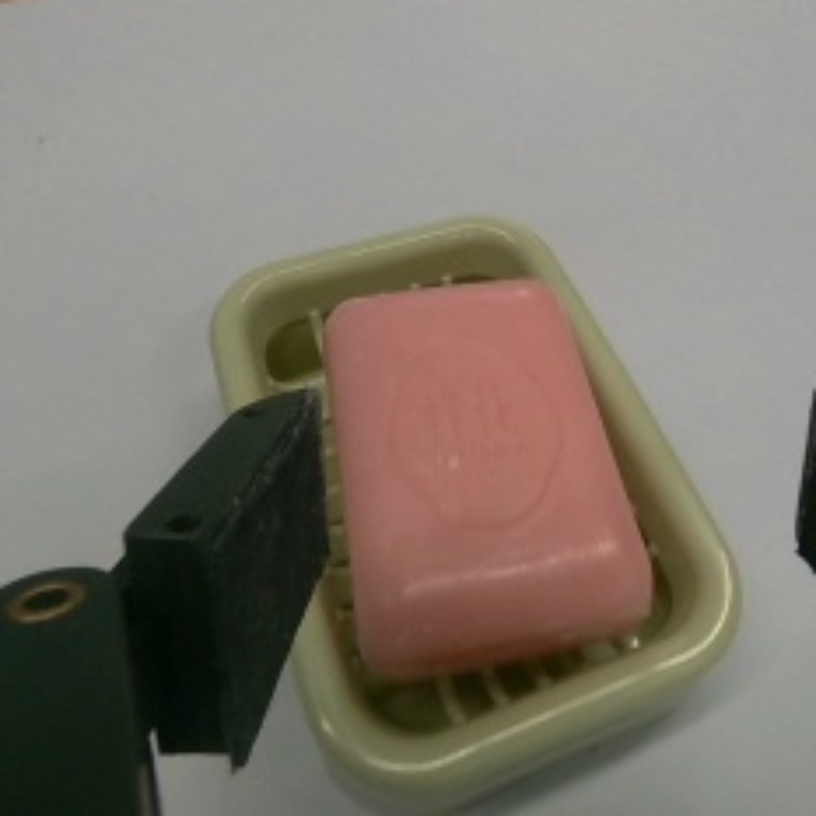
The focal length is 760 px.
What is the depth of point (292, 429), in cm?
9.0
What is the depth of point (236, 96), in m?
0.27
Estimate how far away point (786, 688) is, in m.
0.16
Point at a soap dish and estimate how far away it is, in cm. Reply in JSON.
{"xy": [681, 653], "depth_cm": 13.7}
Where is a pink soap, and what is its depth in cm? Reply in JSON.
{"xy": [485, 474], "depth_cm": 14.0}
